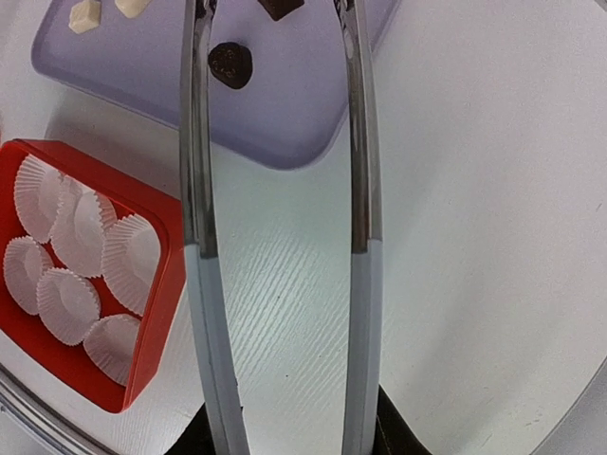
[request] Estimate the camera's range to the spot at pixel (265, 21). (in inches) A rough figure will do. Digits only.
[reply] 8
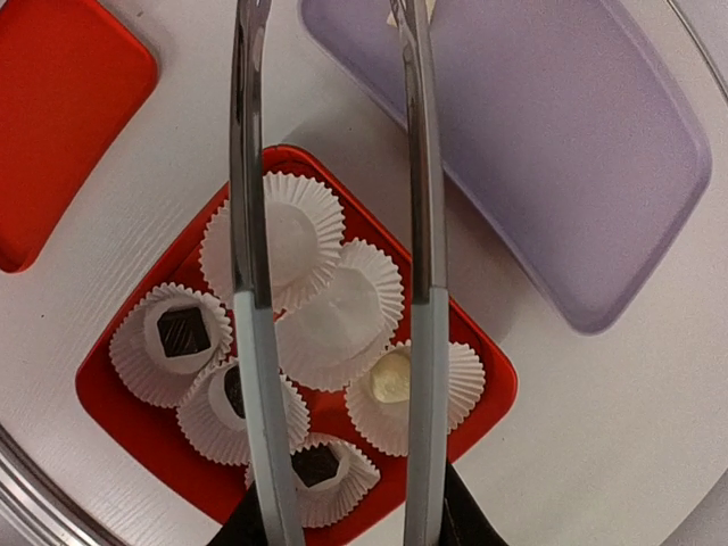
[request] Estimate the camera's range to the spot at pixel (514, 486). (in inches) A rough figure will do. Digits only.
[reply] 10
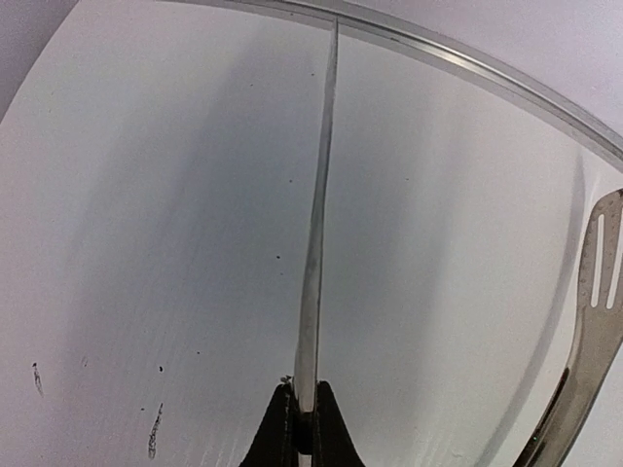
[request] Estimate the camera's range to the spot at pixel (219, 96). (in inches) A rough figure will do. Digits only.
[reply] 5
